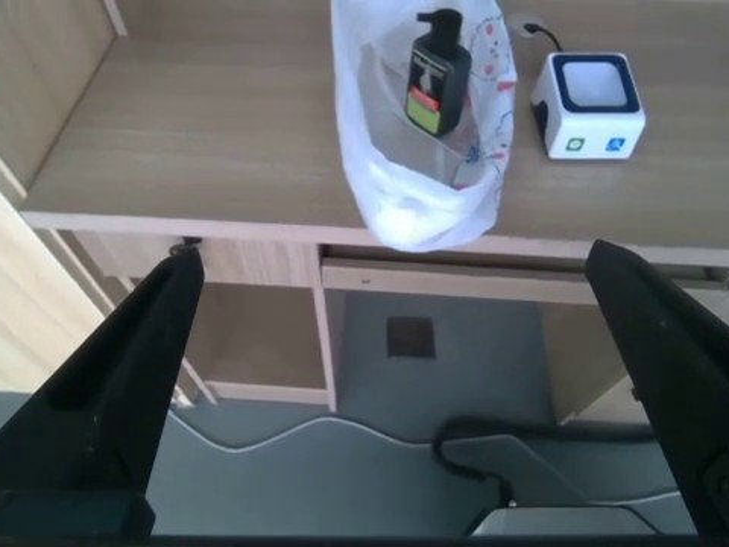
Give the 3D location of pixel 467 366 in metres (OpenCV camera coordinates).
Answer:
(0.233, 0.217, 1.166)

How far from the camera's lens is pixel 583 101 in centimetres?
53.2

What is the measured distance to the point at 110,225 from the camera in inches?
19.95

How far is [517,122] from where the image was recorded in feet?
1.955

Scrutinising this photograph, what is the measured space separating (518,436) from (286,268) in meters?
0.747

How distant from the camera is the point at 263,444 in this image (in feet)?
3.450

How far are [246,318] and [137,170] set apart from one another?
57.4 centimetres

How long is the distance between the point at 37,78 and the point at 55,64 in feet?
0.123

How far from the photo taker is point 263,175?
0.533 metres

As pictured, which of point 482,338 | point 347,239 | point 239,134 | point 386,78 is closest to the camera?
point 347,239

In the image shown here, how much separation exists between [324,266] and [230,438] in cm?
64.2

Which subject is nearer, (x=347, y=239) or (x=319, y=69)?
(x=347, y=239)

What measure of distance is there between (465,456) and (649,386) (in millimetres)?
1033

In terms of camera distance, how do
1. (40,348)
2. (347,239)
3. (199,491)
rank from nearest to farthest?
1. (347,239)
2. (40,348)
3. (199,491)

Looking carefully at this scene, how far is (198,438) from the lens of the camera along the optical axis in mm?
1055

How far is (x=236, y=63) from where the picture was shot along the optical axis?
64.4 centimetres

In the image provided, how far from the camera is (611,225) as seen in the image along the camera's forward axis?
511 mm

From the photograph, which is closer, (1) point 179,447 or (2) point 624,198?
(2) point 624,198

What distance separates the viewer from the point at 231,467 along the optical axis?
1025mm

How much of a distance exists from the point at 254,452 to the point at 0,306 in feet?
1.836

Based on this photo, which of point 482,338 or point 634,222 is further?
point 482,338

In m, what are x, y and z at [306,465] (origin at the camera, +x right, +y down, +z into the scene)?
(-0.124, 0.401, 1.033)

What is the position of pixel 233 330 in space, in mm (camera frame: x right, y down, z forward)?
(-280, 122, 1049)
